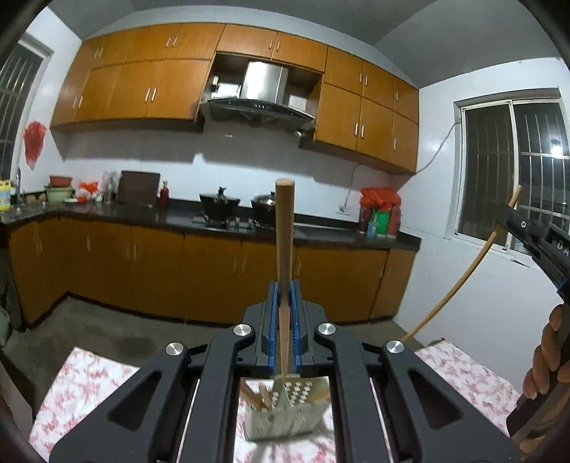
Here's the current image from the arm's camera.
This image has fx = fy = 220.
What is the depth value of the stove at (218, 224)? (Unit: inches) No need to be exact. 57 inches
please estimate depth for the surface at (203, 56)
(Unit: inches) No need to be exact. 48 inches
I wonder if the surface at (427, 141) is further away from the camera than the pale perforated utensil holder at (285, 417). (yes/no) yes
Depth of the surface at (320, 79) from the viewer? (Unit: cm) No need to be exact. 151 centimeters
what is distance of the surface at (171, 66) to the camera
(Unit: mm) 1170 millimeters
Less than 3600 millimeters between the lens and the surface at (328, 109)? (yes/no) yes
